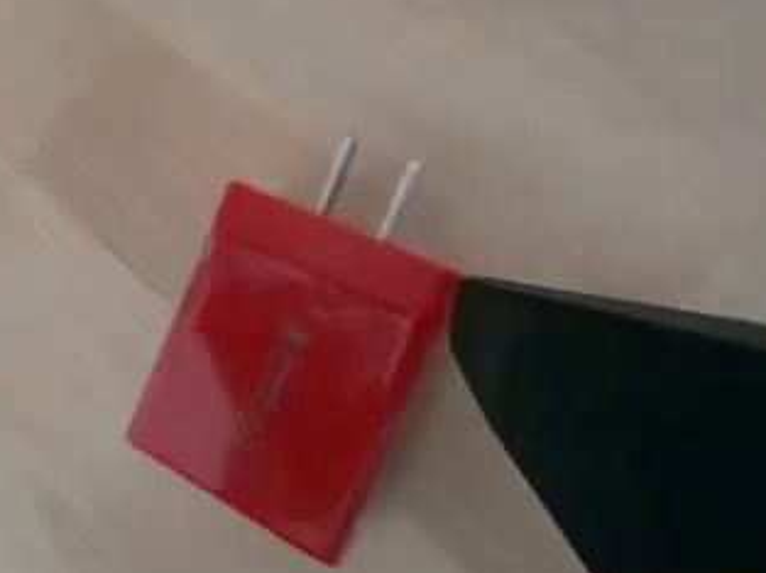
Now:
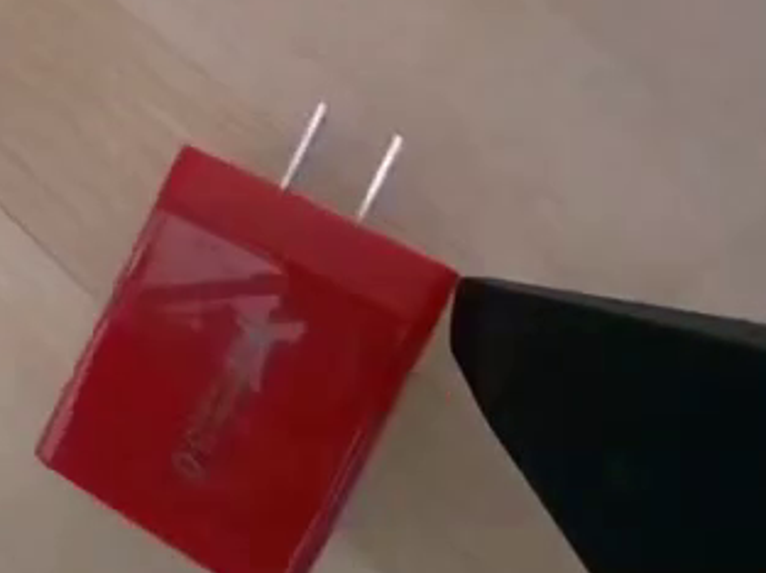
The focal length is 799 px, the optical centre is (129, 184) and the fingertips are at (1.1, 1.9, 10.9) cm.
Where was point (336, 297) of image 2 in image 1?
[359, 303]
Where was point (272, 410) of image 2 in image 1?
[311, 398]
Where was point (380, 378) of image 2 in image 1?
[398, 370]
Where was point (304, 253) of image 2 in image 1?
[333, 267]
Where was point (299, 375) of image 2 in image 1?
[332, 369]
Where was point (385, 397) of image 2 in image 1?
[403, 386]
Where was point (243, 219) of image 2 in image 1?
[282, 241]
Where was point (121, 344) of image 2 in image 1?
[186, 348]
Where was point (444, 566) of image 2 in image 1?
[489, 536]
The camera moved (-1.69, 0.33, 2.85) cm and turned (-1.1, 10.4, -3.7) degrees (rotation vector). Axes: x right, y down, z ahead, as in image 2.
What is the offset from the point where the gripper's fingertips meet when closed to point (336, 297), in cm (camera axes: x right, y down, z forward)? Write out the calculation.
Same point in image 1: (359, 303)
Lens distortion: small
Without the rotation = (359, 303) rotated by (1.1, -10.4, 3.7) degrees = (201, 293)
Shift in x = 201 − 336 = -135 px
Pixels from centre = 201 − 129 = 72 px
Depth = (focal length × move right − pixels from centre × move ahead) / shift = (799 × (-1.69) − 72 × 2.85) / (-135) = (-1350.31 − 205.2) / (-135) = -1555.51 / (-135) = 11.5 cm
Right of the camera = (x − centre x) × depth / focal length = (336 − 129) × 11.5 / 799 = 3.0 cm
Down from the camera = (y − centre y) × depth / focal length = (297 − 184) × 11.5 / 799 = 1.6 cm
Offset = (right, down, depth) − fingertips = (3.0, 1.6, 11.5) − (1.1, 1.9, 10.9) = (1.9, -0.3, 0.6) cm
Between the fingers? maybe
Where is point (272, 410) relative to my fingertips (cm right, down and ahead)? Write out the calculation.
Same point in image 1: (311, 398)
Lens distortion: small
Without the rotation = (311, 398) rotated by (1.1, -10.4, 3.7) degrees = (149, 383)
Shift in x = 149 − 272 = -123 px
Pixels from centre = 149 − 129 = 20 px
Depth = (focal length × move right − pixels from centre × move ahead) / shift = (799 × (-1.69) − 20 × 2.85) / (-123) = (-1350.31 − 57) / (-123) = -1407.31 / (-123) = 11.4 cm
Right of the camera = (x − centre x) × depth / focal length = (272 − 129) × 11.4 / 799 = 2.0 cm
Down from the camera = (y − centre y) × depth / focal length = (410 − 184) × 11.4 / 799 = 3.2 cm
Offset = (right, down, depth) − fingertips = (2.0, 3.2, 11.4) − (1.1, 1.9, 10.9) = (0.9, 1.3, 0.5) cm
Between the fingers? maybe
